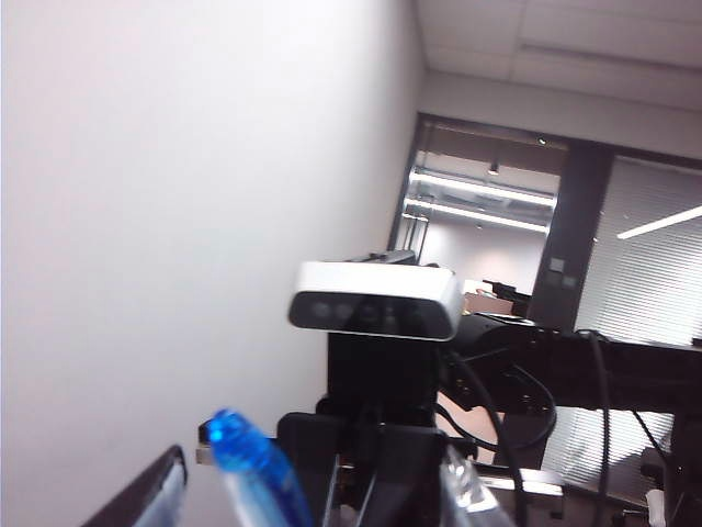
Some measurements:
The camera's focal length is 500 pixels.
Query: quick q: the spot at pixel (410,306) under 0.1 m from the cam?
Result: no
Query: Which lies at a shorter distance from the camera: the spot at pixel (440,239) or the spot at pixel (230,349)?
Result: spot at pixel (230,349)
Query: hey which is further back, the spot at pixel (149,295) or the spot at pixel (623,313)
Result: spot at pixel (623,313)
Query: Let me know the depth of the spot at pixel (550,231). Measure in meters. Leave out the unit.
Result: 2.17
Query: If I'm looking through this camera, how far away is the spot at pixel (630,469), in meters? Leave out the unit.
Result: 2.06
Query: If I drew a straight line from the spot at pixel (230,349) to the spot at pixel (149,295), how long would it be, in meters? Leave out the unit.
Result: 0.34
